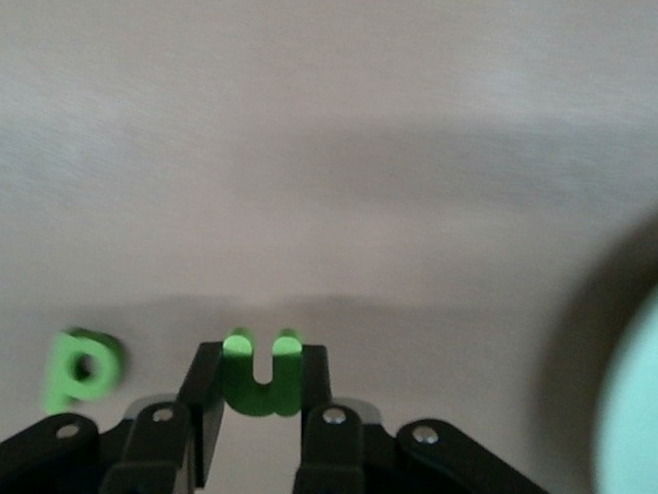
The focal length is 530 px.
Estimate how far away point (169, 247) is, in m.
0.202
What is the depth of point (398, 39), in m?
0.196
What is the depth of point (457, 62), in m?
0.197
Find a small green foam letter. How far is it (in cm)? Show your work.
Location: (85, 368)
Edge pixels: (47, 369), (121, 377)
Size in pixels = sqrt((121 - 47)^2 + (377 - 369)^2) = 74 px
Real size ≈ 2.7 cm
Depth = focal length * real size / size in pixels = 530 * 2.7 / 74 = 19.3 cm
